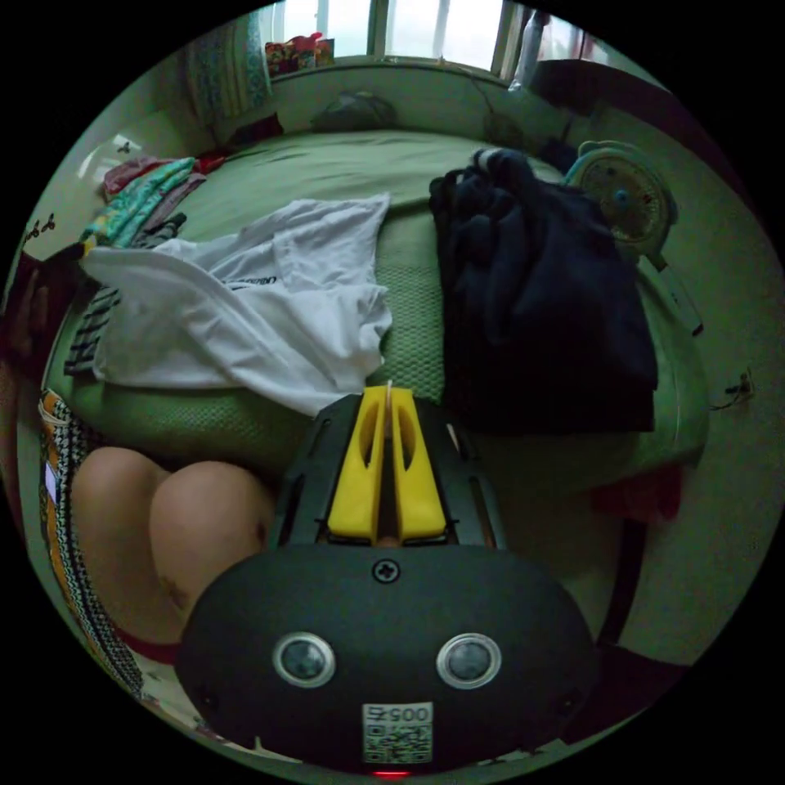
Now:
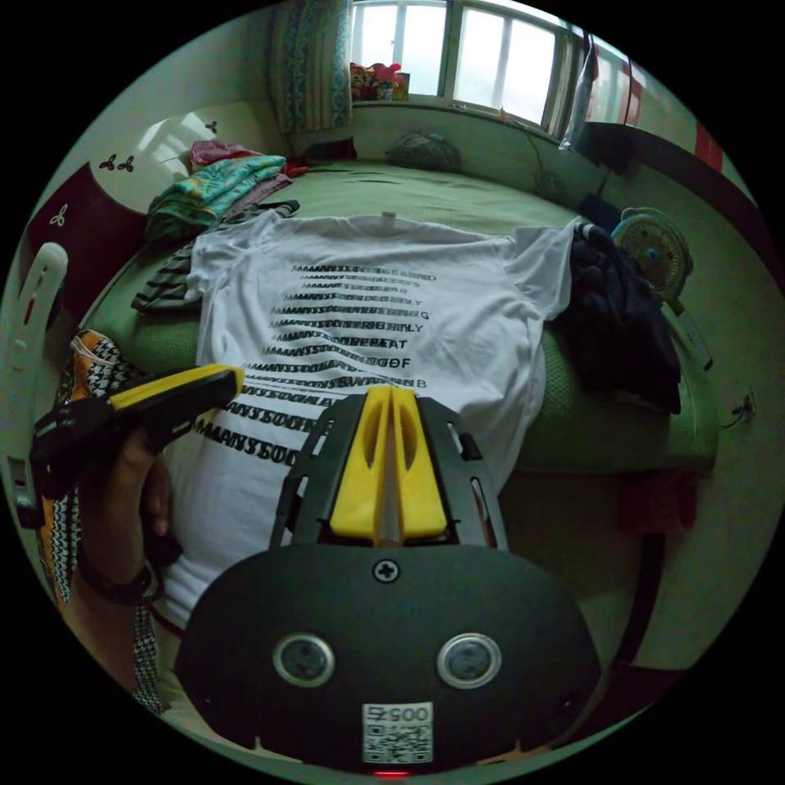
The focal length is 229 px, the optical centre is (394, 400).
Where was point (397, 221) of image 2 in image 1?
[256, 215]
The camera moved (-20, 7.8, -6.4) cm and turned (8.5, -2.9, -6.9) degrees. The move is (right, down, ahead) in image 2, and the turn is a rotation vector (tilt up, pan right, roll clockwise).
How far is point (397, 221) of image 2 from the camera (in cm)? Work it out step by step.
Match in image 1: (256, 215)
Lens distortion: too large to triangulate
Depth ≈ 41.5 cm
